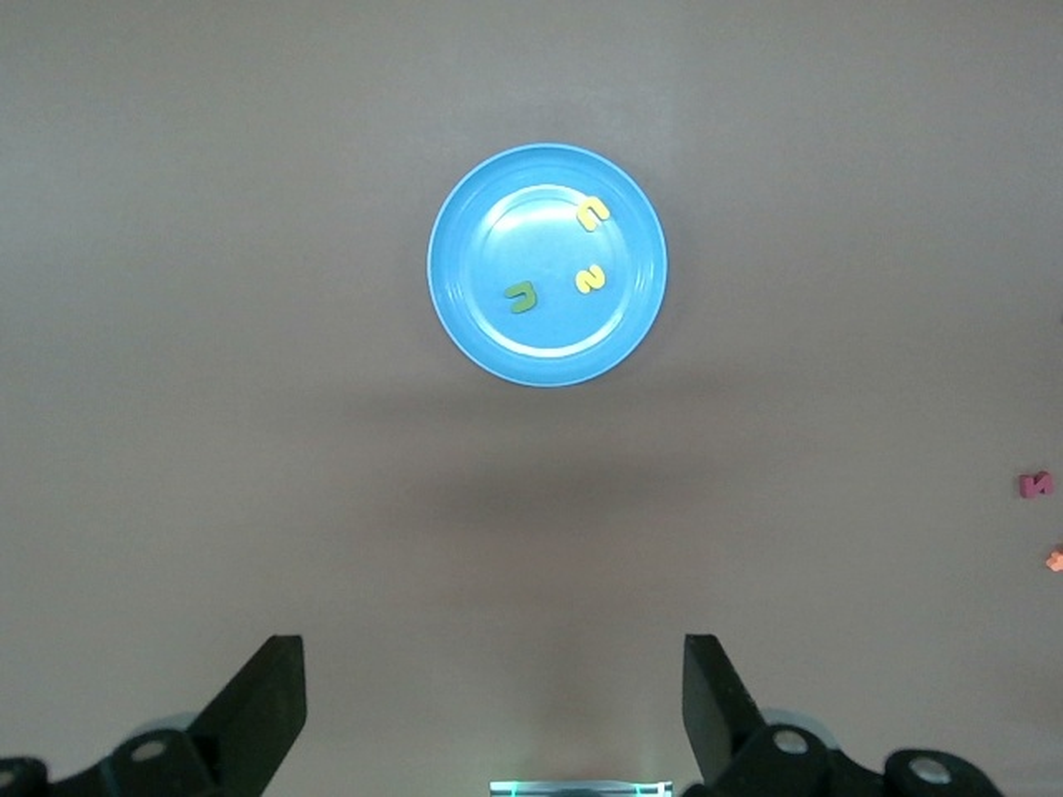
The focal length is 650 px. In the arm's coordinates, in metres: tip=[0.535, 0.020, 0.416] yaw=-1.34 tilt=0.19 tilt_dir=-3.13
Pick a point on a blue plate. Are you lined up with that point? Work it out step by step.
Blue plate: at (548, 258)
Where the gripper would land: (543, 351)
Error right in the picture: about 0.006 m
Error up in the picture: about 0.079 m
Picture right, in the arm's axes = (cos(yaw), sin(yaw)) = (cos(-1.34), sin(-1.34)) = (0.229, -0.973)
Picture up, in the arm's axes = (-sin(yaw), cos(yaw)) = (0.973, 0.229)
Move = error right * picture right + error up * picture up = 0.006 * (0.229, -0.973) + 0.079 * (0.973, 0.229) = (0.078, 0.012) m
Target = tip + move = (0.535, 0.020) + (0.078, 0.012) = (0.613, 0.032) m
Length of the move = sqrt(0.078^2 + 0.012^2) = 0.079 m
Lined up (within 0.02 m)? 0.079 >= 0.02, so no
